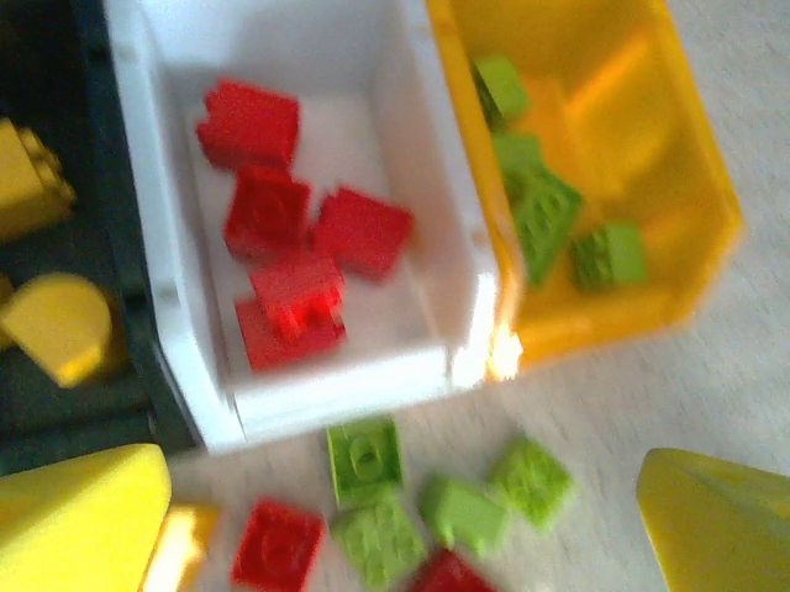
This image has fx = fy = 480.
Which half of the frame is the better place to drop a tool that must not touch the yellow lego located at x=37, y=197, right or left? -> right
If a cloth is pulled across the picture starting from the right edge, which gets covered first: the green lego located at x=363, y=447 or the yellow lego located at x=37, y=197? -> the green lego
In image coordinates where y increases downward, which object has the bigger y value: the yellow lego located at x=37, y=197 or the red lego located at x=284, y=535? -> the red lego
